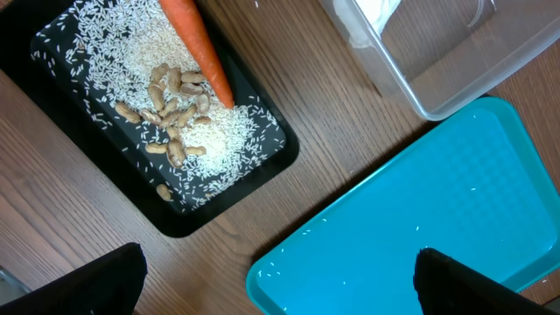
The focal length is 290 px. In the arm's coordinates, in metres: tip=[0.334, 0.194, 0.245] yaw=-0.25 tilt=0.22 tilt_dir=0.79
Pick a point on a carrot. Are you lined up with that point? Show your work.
Carrot: at (199, 42)
Spot straight below the gripper: (256, 131)
Gap right in the image ≈ -0.056 m
Gap up in the image ≈ 0.094 m
Image right, in the arm's axes = (cos(yaw), sin(yaw)) = (cos(-0.25), sin(-0.25)) = (0.969, -0.247)
Image up, in the arm's axes = (-sin(yaw), cos(yaw)) = (0.247, 0.969)
Move = gap right * image right + gap up * image up = -0.056 * (0.969, -0.247) + 0.094 * (0.247, 0.969) = (-0.031, 0.105) m
Goal = tip + move = (0.334, 0.194) + (-0.031, 0.105) = (0.303, 0.299) m
Length of the move = sqrt((-0.031)^2 + 0.105^2) = 0.109 m
Lined up (within 0.02 m)? 0.109 >= 0.02, so no
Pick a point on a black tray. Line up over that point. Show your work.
Black tray: at (28, 14)
Spot straight below the gripper: (256, 131)
Gap right in the image ≈ -0.219 m
Gap up in the image ≈ 0.118 m
Image right, in the arm's axes = (cos(yaw), sin(yaw)) = (cos(-0.25), sin(-0.25)) = (0.969, -0.247)
Image up, in the arm's axes = (-sin(yaw), cos(yaw)) = (0.247, 0.969)
Move = gap right * image right + gap up * image up = -0.219 * (0.969, -0.247) + 0.118 * (0.247, 0.969) = (-0.183, 0.168) m
Goal = tip + move = (0.334, 0.194) + (-0.183, 0.168) = (0.151, 0.362) m
Length of the move = sqrt((-0.183)^2 + 0.168^2) = 0.248 m
Lined up before the move (within 0.02 m)? 0.248 >= 0.02, so no
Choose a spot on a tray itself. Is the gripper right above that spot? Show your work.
Tray itself: at (459, 198)
Spot straight below the gripper: (256, 131)
Gap right in the image ≈ 0.277 m
Gap up in the image ≈ -0.094 m
Image right, in the arm's axes = (cos(yaw), sin(yaw)) = (cos(-0.25), sin(-0.25)) = (0.969, -0.247)
Image up, in the arm's axes = (-sin(yaw), cos(yaw)) = (0.247, 0.969)
Move = gap right * image right + gap up * image up = 0.277 * (0.969, -0.247) + (-0.094) * (0.247, 0.969) = (0.245, -0.160) m
Goal = tip + move = (0.334, 0.194) + (0.245, -0.160) = (0.579, 0.034) m
Length of the move = sqrt(0.245^2 + (-0.160)^2) = 0.293 m
Lined up (within 0.02 m)? 0.293 >= 0.02, so no
